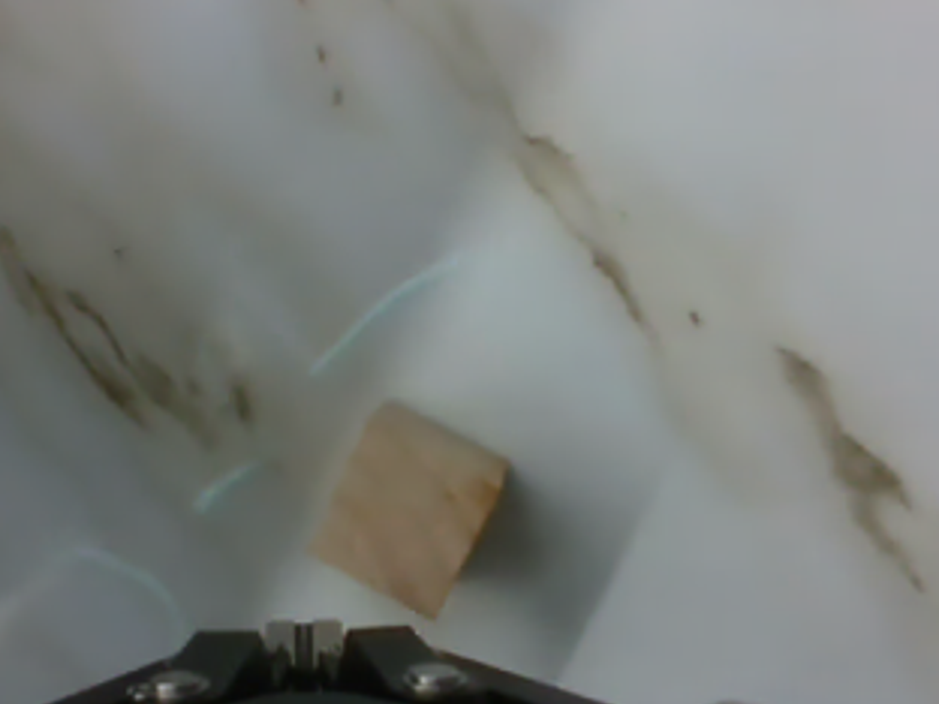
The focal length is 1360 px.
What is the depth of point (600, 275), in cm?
29.0
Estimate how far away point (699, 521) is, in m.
0.290
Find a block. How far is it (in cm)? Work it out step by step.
Location: (407, 509)
Opposite edges: (371, 584), (449, 428)
Size in pixels = √((449 - 371)² + (584 - 428)²) = 174 px
Physical size ≈ 3.7 cm
Depth = focal length × physical size / size in pixels = 1360 × 3.7 / 174 = 28.9 cm
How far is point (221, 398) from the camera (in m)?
0.307
